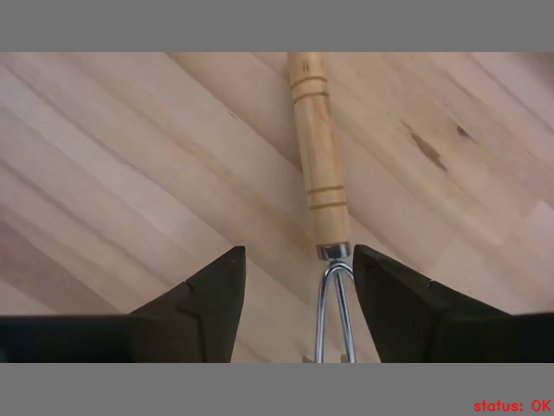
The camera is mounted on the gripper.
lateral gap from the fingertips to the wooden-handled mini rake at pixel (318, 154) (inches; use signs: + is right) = +0.4
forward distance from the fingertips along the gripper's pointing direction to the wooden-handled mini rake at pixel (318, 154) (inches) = 1.1
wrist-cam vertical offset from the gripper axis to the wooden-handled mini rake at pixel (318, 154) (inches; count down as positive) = -1.4
